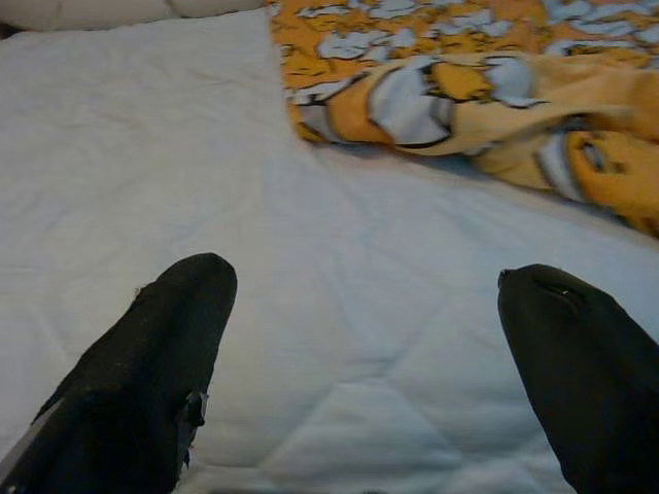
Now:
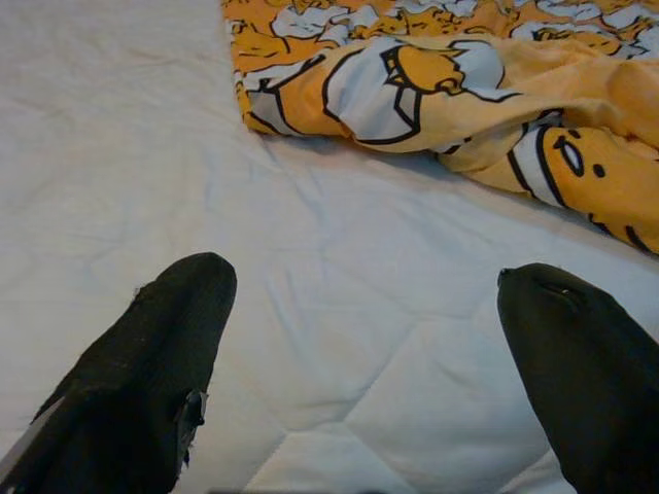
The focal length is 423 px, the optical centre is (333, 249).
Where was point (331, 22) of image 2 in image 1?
[372, 44]
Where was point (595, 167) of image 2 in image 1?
[616, 165]
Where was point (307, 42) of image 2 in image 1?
[350, 62]
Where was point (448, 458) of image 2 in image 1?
[476, 414]
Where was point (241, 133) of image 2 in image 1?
[292, 141]
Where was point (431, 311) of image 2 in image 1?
[462, 288]
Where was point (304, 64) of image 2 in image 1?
[349, 80]
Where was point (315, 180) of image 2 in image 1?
[359, 180]
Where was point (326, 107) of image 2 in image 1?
[369, 116]
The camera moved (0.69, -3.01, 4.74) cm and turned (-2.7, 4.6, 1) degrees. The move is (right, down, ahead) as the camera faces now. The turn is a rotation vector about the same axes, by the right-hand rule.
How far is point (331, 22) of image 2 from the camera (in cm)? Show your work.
In image 1: (372, 44)
Lens distortion: small
Without the rotation = (372, 44) rotated by (2.7, -4.6, -1) degrees = (335, 19)
Parallax in x = 335 − 331 = 4 px, too small to triangulate
Depth by eye ≈ 70.3 cm
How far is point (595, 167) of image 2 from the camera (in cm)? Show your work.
In image 1: (616, 165)
Lens distortion: small
Without the rotation = (616, 165) rotated by (2.7, -4.6, -1) degrees = (570, 144)
Parallax in x = 570 − 595 = -25 px
Pixels from centre = 570 − 333 = 237 px
Depth = (focal length × move right − pixels from centre × move ahead) / parallax = (423 × 0.69 − 237 × 4.74) / (-25) = (291.87 − 1123.38) / (-25) = -831.51 / (-25) = 33.3 cm
